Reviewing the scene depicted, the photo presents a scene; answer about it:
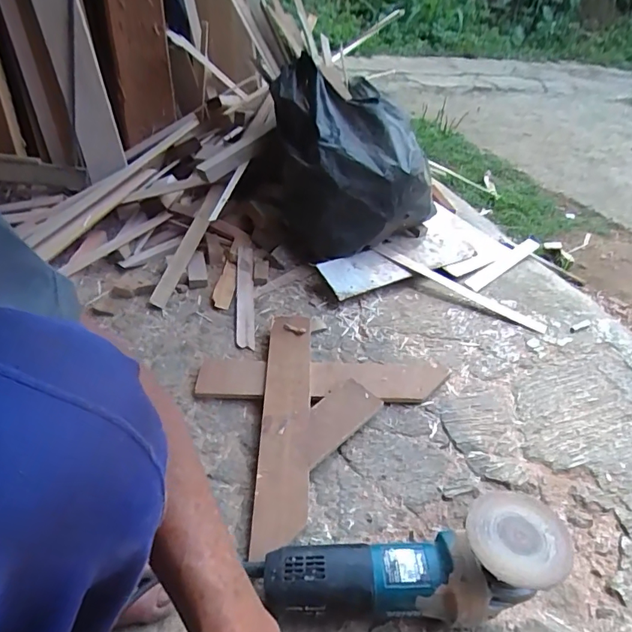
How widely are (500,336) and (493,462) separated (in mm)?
248

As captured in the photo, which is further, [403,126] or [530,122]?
[530,122]

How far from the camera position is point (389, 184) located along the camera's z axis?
2.565ft

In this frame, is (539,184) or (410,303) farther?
(539,184)

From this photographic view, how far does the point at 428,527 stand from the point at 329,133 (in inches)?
23.45

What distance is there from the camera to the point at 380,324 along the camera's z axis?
2.562 feet

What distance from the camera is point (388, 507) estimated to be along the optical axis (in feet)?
1.803

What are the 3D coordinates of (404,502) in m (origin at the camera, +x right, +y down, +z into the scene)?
(0.105, 0.222, 0.556)

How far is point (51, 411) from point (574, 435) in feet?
2.141

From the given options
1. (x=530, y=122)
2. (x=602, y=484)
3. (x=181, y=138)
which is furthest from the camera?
(x=530, y=122)

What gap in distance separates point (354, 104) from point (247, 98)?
1.247ft

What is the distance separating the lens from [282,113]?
2.697 feet

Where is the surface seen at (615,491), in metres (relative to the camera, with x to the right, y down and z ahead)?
(0.361, 0.212, 0.566)

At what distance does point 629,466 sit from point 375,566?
0.376 m

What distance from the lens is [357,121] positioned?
80.6 centimetres

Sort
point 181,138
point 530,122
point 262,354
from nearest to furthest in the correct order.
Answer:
point 262,354 < point 181,138 < point 530,122

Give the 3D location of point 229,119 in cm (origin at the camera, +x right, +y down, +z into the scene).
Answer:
(-18.9, -43.0, 102.4)

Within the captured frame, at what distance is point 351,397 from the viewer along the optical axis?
0.639 m

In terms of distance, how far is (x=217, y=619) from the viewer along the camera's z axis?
0.994ft

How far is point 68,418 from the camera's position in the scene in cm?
15.6

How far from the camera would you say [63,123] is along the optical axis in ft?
3.247

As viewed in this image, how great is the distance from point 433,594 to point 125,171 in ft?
3.157

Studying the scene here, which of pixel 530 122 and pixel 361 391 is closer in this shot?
pixel 361 391
